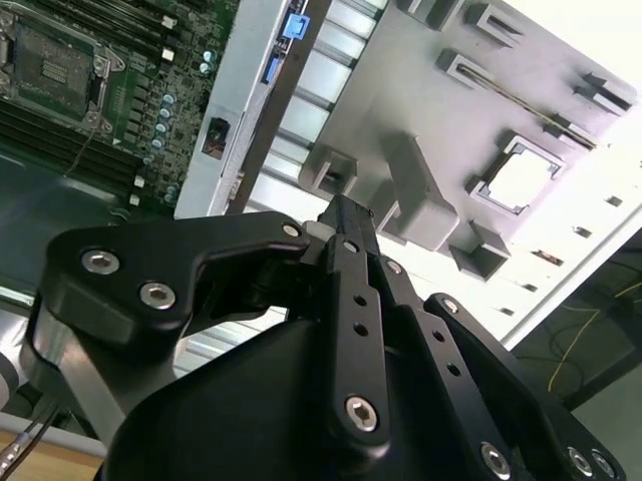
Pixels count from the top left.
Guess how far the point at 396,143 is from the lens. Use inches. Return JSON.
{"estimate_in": 13.9}
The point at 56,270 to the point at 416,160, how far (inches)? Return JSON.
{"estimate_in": 10.4}
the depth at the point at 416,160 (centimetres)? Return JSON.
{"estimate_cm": 29.4}
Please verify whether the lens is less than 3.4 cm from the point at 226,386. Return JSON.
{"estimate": false}
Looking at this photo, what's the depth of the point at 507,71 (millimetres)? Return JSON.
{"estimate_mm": 317}
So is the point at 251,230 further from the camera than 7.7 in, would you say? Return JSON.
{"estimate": false}
